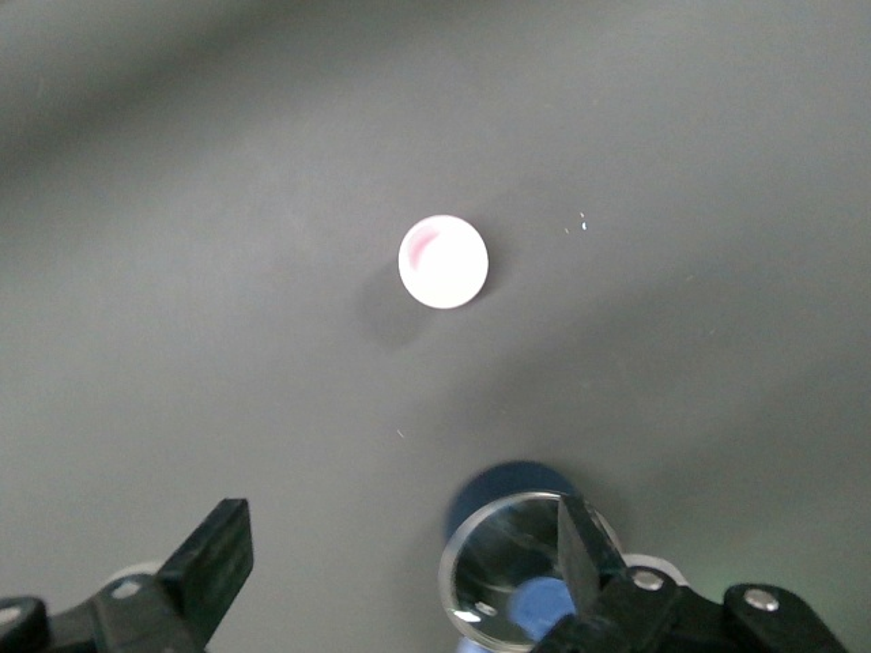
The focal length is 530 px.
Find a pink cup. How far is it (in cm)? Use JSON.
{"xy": [442, 261], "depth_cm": 49.4}
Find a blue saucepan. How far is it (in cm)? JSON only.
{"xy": [524, 572], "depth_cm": 49.5}
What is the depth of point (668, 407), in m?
0.572
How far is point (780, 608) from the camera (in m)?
0.093
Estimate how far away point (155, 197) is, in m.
0.503
